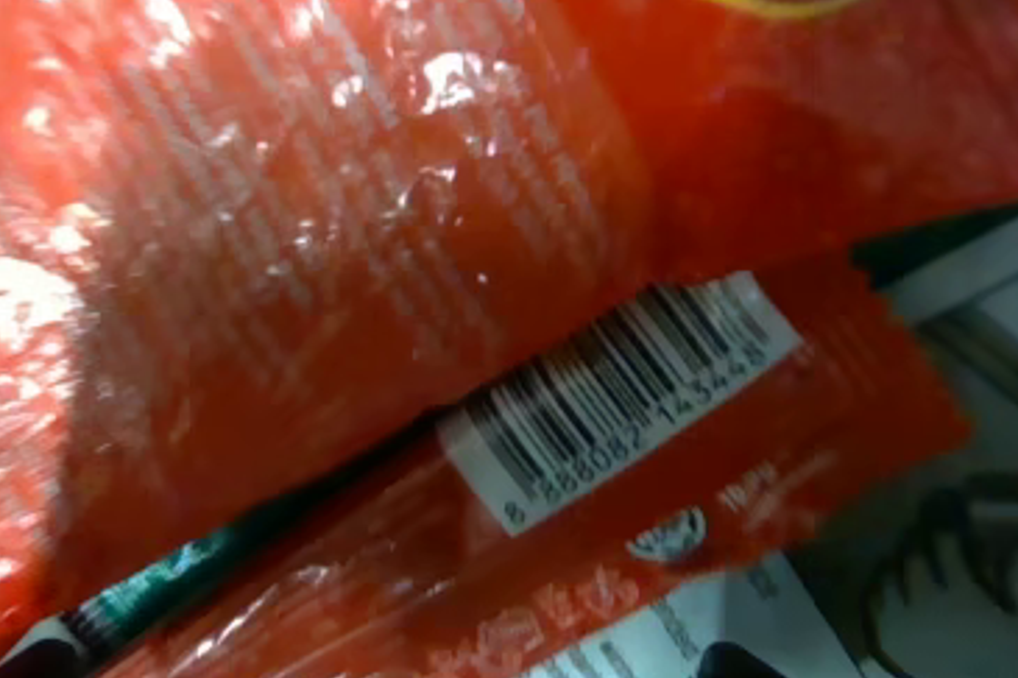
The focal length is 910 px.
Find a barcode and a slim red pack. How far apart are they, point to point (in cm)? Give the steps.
Barcode: pixel (595, 403), depth ~ 7.6 cm
Slim red pack: pixel (428, 592), depth ~ 8.8 cm
Offset across the image ~ 2.3 cm
Depth offset = 8.8 - 7.6 = 1.2 cm
Distance = sqrt(offset across the image**2 + depth offset**2) = sqrt(2.3**2 + 1.2**2) = 2.6 cm
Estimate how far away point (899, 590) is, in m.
0.096
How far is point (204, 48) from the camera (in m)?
0.064
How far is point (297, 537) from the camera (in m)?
0.092
